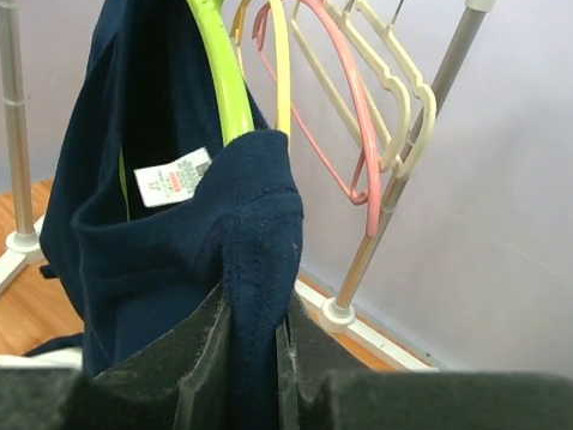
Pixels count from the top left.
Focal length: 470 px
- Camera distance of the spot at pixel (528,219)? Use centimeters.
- Its depth is about 64.3 centimeters.
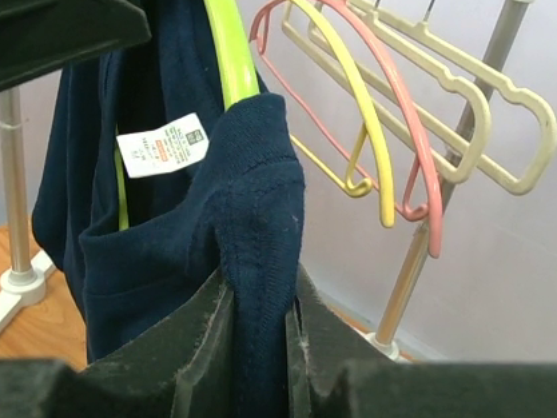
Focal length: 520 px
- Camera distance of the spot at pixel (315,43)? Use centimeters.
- Its depth is about 57.5 centimeters.
